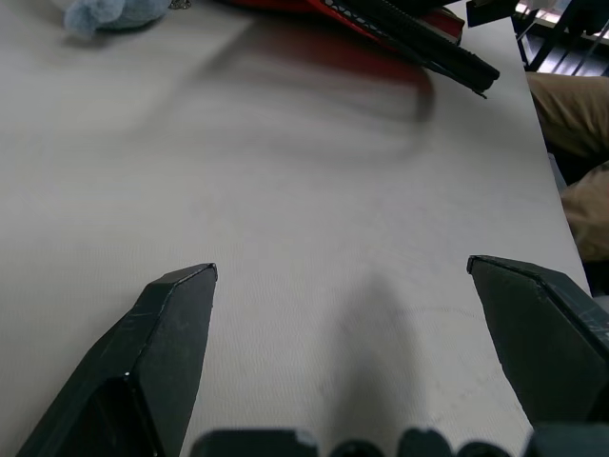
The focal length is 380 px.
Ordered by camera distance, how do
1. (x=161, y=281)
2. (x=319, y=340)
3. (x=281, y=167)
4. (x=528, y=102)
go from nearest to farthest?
(x=161, y=281) → (x=319, y=340) → (x=281, y=167) → (x=528, y=102)

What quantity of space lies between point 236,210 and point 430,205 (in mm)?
86

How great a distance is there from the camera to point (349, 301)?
0.13 m

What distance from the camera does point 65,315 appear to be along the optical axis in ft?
0.35

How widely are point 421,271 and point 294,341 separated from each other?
5.7 cm

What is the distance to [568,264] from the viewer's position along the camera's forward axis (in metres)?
0.17

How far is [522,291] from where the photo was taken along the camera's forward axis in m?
0.08

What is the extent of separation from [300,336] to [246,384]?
2.1 centimetres

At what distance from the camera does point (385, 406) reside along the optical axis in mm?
109

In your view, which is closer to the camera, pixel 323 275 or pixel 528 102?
pixel 323 275

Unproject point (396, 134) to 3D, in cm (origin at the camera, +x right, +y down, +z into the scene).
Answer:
(4.9, -5.0, 19.9)

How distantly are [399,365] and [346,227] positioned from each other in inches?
2.19

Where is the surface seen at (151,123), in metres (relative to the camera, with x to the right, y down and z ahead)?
(-0.068, -0.047, 0.166)

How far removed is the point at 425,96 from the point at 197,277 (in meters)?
0.20

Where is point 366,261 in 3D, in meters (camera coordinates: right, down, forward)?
(0.023, 0.012, 0.141)

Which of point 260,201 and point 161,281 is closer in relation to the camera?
point 161,281

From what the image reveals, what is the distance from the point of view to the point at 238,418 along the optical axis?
10.0 centimetres

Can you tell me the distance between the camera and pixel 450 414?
110 millimetres

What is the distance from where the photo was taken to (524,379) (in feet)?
0.26

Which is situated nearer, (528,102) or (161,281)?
(161,281)

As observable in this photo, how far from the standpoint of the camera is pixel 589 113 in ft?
2.69

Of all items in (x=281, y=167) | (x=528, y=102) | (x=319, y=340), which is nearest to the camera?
(x=319, y=340)

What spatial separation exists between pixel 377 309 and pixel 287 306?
0.03 meters
